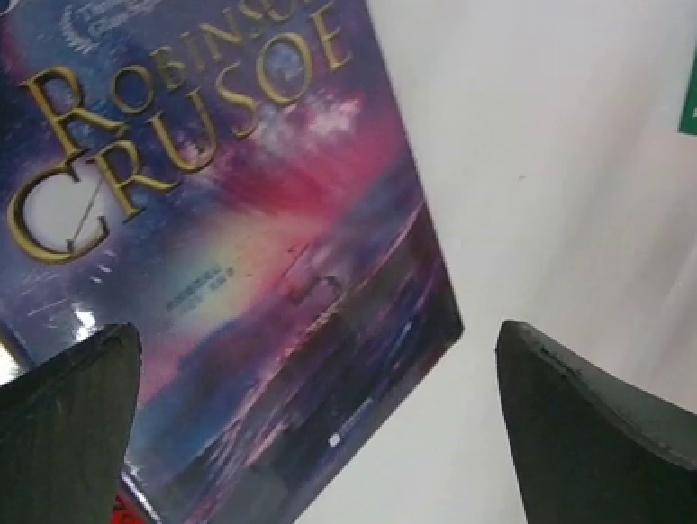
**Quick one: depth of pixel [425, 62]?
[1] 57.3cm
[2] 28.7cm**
2

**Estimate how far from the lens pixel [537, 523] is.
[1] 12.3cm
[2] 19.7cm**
1

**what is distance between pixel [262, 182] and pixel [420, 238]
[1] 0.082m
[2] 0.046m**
1

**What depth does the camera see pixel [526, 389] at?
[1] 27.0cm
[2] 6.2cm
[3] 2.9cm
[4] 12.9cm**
4

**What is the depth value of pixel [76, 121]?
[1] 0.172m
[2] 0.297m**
1

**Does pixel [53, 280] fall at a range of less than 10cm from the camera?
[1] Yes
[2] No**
2

